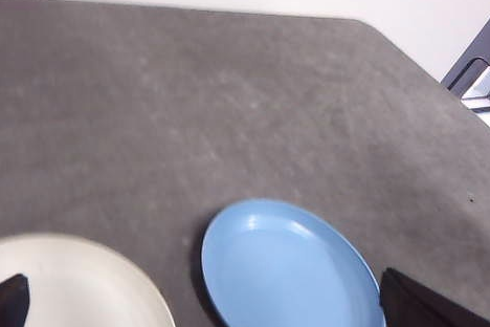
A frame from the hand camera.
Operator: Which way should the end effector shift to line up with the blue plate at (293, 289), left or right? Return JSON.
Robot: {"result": "right"}
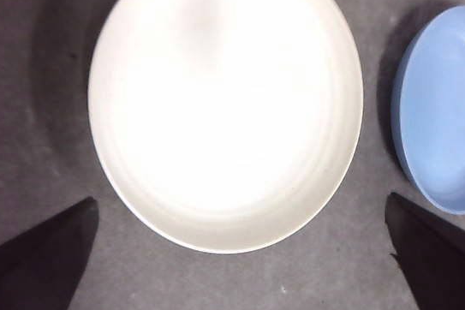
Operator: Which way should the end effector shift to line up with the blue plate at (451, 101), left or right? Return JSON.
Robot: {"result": "right"}
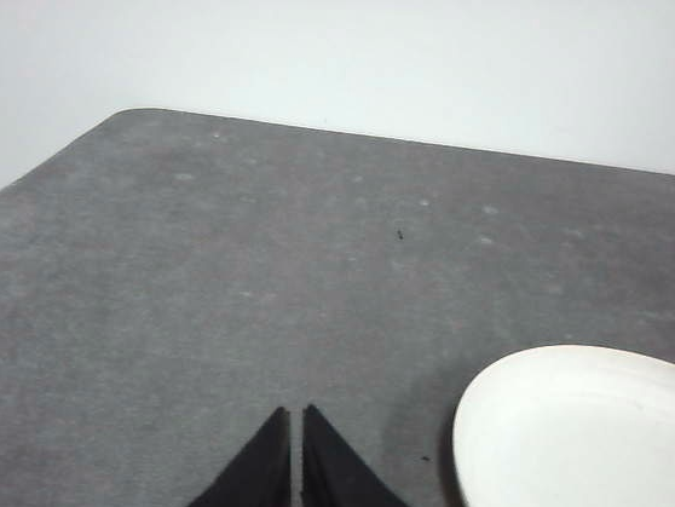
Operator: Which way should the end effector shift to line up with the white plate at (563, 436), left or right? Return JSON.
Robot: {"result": "right"}
